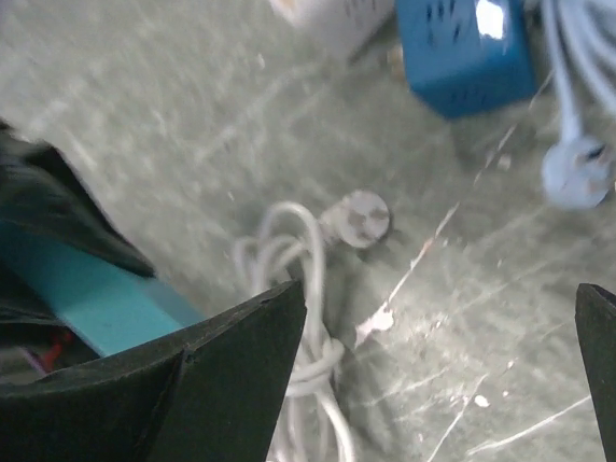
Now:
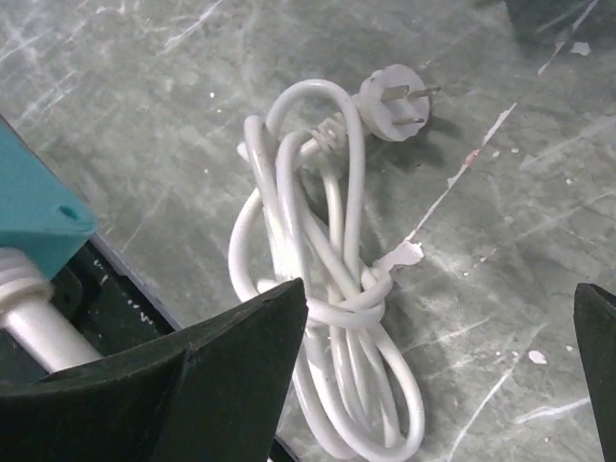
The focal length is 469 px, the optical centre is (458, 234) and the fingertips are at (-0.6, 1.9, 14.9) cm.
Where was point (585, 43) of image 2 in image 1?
[508, 156]
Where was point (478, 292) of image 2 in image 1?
[435, 350]
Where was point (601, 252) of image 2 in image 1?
[526, 317]
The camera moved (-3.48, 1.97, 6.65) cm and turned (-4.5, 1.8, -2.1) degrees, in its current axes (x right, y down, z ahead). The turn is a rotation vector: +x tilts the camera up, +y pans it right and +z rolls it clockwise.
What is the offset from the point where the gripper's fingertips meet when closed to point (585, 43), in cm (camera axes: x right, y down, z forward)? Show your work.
In image 1: (508, 156)
Lens distortion: small
Corrected for the turn = (508, 156) rotated by (4.5, -1.8, 2.1) degrees = (497, 120)
Parallax in x = 497 - 585 = -88 px
Pixels from centre = 497 - 458 = 39 px
Depth = (focal length · move right - pixels from centre · move ahead) / parallax = (469 · (-3.48) - 39 · 6.65) / (-88) = (-1632.12 - 259.35) / (-88) = -1891.47 / (-88) = 21.5 cm
Right of the camera = (x - centre x) · depth / focal length = (585 - 458) · 21.5 / 469 = 5.8 cm
Down from the camera = (y - centre y) · depth / focal length = (43 - 234) · 21.5 / 469 = -8.8 cm
Offset = (right, down, depth) - fingertips = (5.8, -8.8, 21.5) - (-0.6, 1.9, 14.9) = (6.4, -10.7, 6.6) cm
Between the fingers? no
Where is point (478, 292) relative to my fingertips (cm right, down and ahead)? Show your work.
In image 1: (435, 350)
Lens distortion: small
Corrected for the turn = (435, 350) rotated by (4.5, -1.8, 2.1) degrees = (417, 311)
Parallax in x = 417 - 478 = -61 px
Pixels from centre = 417 - 458 = -41 px
Depth = (focal length · move right - pixels from centre · move ahead) / parallax = (469 · (-3.48) - (-41) · 6.65) / (-61) = (-1632.12 - (-272.65)) / (-61) = -1359.47 / (-61) = 22.3 cm
Right of the camera = (x - centre x) · depth / focal length = (478 - 458) · 22.3 / 469 = 1.0 cm
Down from the camera = (y - centre y) · depth / focal length = (292 - 234) · 22.3 / 469 = 2.8 cm
Offset = (right, down, depth) - fingertips = (1.0, 2.8, 22.3) - (-0.6, 1.9, 14.9) = (1.6, 0.9, 7.4) cm
Between the fingers? no
